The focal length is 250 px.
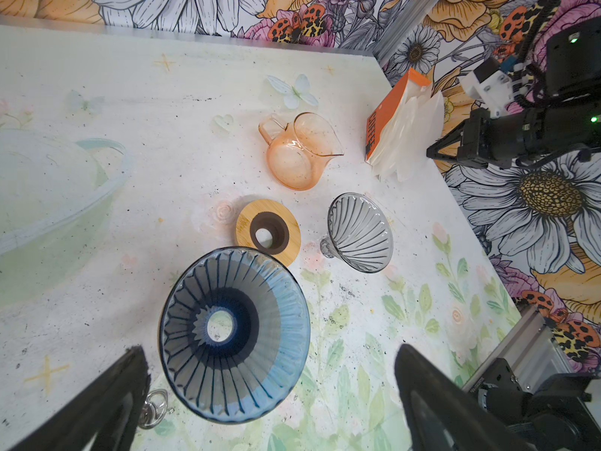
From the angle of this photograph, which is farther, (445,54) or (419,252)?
(445,54)

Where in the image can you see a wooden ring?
[269,228]

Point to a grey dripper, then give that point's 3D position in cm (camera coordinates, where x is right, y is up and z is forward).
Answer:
[360, 232], at (8.9, -0.9, 41.0)

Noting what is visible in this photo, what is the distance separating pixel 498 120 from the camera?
14.98 inches

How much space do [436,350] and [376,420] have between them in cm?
16.9

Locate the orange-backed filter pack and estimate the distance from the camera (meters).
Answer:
[379, 117], 0.546 meters

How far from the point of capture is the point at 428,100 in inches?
19.71

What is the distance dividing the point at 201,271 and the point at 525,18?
2.527 feet

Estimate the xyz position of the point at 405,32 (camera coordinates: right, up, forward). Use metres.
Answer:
(0.283, 0.496, 0.715)

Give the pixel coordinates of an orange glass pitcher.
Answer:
[298,152]

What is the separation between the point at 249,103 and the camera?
0.457m

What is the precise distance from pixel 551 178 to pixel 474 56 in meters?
0.303

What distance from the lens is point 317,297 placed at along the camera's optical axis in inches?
15.46

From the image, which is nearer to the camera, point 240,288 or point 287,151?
point 240,288

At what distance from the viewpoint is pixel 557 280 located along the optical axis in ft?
2.052

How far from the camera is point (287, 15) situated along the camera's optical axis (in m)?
0.540

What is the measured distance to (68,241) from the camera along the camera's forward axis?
10.26 inches

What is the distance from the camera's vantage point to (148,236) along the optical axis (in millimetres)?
304

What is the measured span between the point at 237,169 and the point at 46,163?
24.0cm

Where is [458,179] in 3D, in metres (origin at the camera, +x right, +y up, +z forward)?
(0.414, 0.116, 0.722)

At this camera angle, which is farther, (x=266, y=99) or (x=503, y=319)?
(x=503, y=319)
